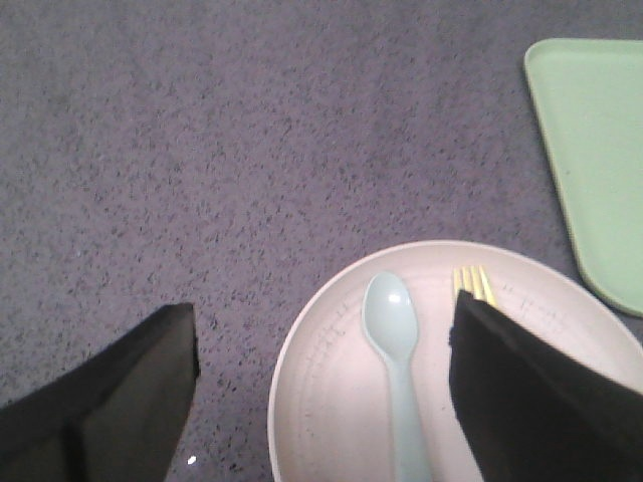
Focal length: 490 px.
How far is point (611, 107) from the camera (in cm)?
39.8
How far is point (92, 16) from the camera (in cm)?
49.3
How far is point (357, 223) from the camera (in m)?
0.342
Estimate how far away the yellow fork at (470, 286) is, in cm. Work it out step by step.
True size ≈ 2.1 cm
Endpoints: (453, 286), (489, 286)
Apparent size = 489 - 453 = 36 px
Depth = focal length × true size / apparent size = 490 × 2.1 / 36 = 28.6 cm
